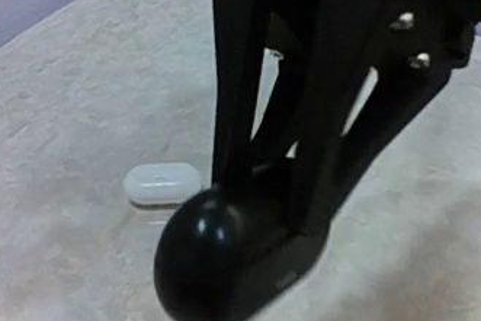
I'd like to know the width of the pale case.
3.9 centimeters.
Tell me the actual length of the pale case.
6.6 centimeters.
